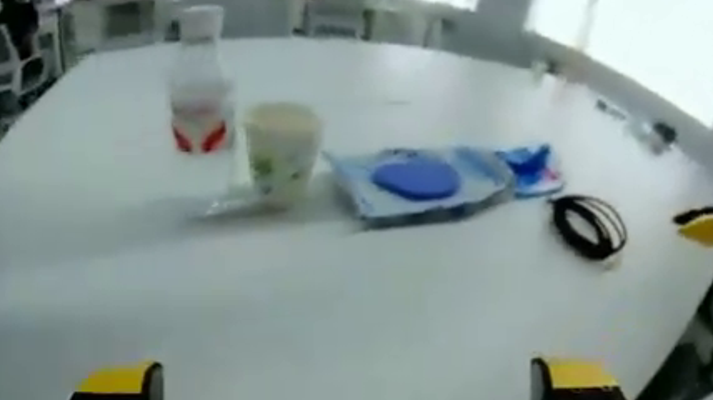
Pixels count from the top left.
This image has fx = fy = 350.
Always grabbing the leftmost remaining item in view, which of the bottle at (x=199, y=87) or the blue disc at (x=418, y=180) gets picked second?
the blue disc

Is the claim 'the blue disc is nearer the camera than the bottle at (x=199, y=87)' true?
no

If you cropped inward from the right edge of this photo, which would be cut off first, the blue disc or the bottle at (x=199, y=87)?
the blue disc

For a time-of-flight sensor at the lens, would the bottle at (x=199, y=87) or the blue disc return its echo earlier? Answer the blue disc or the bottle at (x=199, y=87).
the bottle

